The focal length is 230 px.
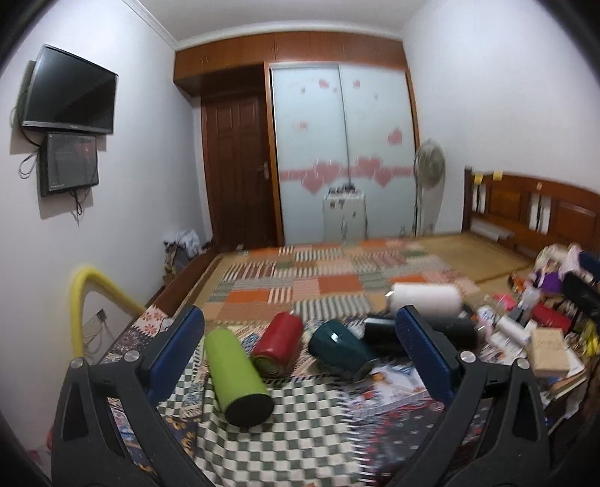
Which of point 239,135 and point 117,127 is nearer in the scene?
point 117,127

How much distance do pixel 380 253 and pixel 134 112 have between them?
1.998 metres

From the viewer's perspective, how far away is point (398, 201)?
221.6 cm

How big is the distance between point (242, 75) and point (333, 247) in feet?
6.818

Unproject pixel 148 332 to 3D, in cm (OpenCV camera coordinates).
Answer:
(-44.8, 26.9, 53.2)

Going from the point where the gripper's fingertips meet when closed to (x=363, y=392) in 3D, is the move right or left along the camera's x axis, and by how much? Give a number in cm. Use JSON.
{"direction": "right", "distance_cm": 8.5}

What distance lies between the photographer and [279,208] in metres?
2.195

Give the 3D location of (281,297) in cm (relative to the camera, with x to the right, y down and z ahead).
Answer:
(-7.6, 22.1, 89.1)

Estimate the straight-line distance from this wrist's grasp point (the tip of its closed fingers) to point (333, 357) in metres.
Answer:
0.193

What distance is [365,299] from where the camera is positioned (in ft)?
2.704

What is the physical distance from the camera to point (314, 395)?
26.0 centimetres

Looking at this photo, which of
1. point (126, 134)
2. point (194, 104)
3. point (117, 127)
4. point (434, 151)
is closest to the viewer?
point (117, 127)

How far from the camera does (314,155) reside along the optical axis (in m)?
2.085

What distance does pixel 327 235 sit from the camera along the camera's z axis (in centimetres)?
195.4

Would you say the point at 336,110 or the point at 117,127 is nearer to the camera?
the point at 117,127

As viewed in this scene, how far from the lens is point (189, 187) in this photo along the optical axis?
7.710 ft

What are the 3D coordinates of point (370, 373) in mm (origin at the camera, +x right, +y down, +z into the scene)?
(102, 193, 286)

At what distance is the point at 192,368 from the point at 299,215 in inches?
77.57

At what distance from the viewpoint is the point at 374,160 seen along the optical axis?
2.100 meters

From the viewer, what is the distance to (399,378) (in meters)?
0.263

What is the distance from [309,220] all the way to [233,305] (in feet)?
4.971

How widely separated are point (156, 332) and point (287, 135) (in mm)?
1969

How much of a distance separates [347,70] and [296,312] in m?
2.276

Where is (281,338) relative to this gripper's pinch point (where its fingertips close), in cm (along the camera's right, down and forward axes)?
(-2.9, 11.0, 19.0)

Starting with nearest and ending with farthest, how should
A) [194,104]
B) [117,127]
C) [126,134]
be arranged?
1. [117,127]
2. [126,134]
3. [194,104]

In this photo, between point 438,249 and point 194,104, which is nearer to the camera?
point 438,249

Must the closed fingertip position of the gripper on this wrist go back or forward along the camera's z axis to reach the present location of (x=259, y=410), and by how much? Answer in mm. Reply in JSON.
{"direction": "forward", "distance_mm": 82}
